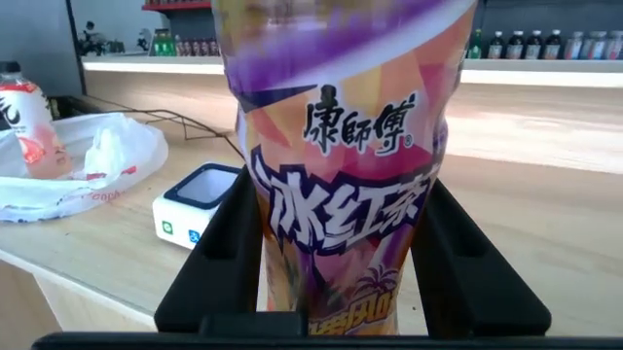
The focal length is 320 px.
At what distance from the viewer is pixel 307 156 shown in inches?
2.88

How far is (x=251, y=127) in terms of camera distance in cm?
7.6

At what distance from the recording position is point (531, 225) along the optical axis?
15.26 inches

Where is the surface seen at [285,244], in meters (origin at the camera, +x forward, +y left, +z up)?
(0.091, 0.006, -0.020)

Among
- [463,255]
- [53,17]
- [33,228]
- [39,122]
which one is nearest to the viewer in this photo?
[463,255]

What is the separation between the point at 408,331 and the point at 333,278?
22.8 cm

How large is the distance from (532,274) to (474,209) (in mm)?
116

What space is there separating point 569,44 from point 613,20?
21.9 centimetres

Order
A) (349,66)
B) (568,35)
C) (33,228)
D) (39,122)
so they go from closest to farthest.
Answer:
(349,66)
(33,228)
(39,122)
(568,35)

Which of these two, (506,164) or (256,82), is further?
(506,164)

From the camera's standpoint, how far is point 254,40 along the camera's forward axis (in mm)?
63

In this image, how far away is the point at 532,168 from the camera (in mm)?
500

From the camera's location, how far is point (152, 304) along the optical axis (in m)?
0.311

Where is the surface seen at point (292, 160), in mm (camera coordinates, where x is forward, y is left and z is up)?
(75, 4, 3)

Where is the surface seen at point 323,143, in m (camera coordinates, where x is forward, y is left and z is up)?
(0.071, -0.003, 0.007)

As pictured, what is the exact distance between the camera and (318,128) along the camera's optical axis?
69mm

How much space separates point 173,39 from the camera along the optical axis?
82.89 inches

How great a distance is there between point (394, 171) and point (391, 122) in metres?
0.013

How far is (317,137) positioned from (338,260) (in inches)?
1.47

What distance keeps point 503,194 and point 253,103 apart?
18.70 inches

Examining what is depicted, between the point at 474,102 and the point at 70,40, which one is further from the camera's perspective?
the point at 70,40

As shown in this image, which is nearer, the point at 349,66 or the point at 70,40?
the point at 349,66

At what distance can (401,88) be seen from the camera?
0.215 ft
